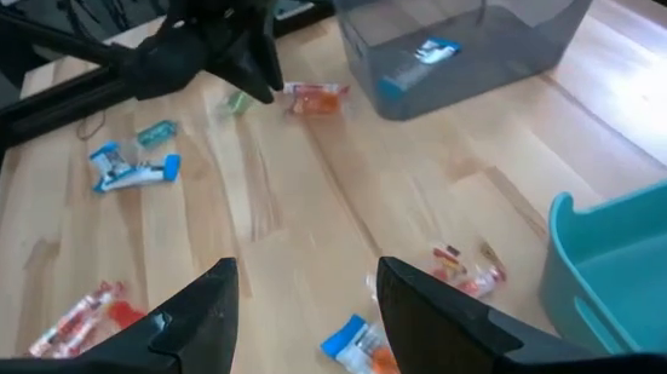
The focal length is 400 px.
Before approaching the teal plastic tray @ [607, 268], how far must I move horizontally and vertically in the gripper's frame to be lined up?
Right 194 millimetres, down 65 millimetres.
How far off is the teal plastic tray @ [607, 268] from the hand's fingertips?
238 millimetres.
